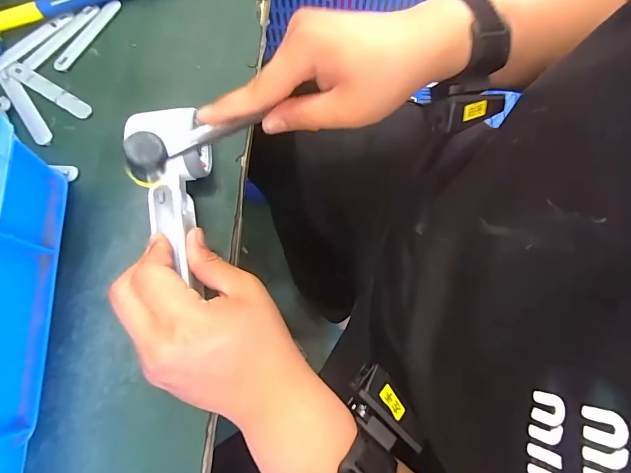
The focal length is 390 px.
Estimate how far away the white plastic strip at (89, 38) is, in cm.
39.2
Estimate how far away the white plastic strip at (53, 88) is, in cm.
37.0
